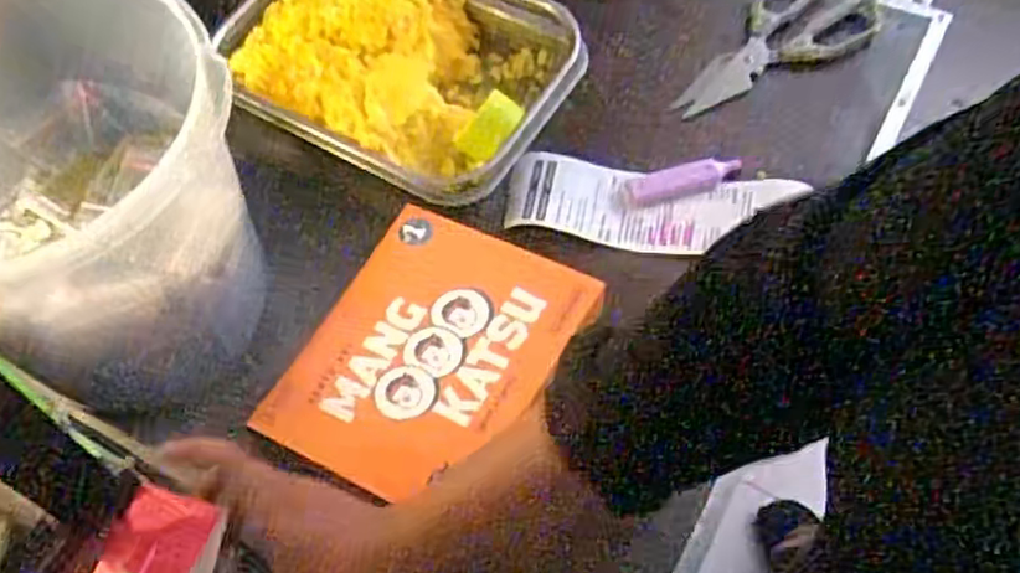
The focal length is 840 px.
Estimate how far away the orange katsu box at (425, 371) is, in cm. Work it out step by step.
Endpoints: (511, 243), (338, 477)
Physical size ≈ 20.8 cm
Apparent size = √((511 − 338)² + (477 − 243)²) = 291 px
Depth = focal length × physical size / apparent size = 840 × 20.8 / 291 = 60.0 cm
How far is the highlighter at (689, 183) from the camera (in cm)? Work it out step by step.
Endpoints: (622, 196), (741, 164)
Physical size ≈ 10.1 cm
Apparent size = √((741 − 622)² + (196 − 164)²) = 123 px
Depth = focal length × physical size / apparent size = 840 × 10.1 / 123 = 69.0 cm
